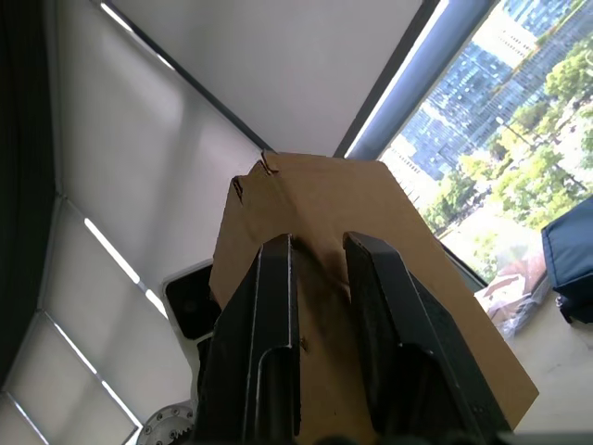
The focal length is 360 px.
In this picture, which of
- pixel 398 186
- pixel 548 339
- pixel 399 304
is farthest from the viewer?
pixel 548 339

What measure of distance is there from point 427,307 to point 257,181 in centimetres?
6.9

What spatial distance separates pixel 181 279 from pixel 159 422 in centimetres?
11.3

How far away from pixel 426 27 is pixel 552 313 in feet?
1.919

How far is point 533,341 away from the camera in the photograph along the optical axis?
475 millimetres

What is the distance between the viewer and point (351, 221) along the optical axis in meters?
0.118

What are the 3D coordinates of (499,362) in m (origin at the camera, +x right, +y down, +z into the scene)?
(0.068, 0.048, 0.121)

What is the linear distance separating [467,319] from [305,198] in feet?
0.241

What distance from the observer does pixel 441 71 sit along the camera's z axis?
105.3cm

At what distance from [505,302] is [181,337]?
1.759 feet

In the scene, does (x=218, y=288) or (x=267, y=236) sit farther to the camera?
(x=218, y=288)

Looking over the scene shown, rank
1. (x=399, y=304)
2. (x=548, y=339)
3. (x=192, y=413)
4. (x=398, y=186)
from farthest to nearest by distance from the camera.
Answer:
(x=548, y=339) > (x=192, y=413) > (x=398, y=186) > (x=399, y=304)

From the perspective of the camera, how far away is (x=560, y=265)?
45.2cm

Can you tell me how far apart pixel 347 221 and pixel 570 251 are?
478 millimetres

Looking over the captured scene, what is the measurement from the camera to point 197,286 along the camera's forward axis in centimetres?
23.1

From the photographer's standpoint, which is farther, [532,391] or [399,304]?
[532,391]

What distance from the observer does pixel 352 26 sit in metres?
0.810

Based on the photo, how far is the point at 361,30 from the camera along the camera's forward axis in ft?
2.640

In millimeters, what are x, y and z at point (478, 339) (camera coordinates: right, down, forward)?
(62, 41, 123)

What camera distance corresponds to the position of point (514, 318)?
20.42 inches

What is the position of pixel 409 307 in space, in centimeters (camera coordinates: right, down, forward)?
(2.1, 1.6, 6.8)

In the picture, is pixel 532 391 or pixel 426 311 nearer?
pixel 426 311

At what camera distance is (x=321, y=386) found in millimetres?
94
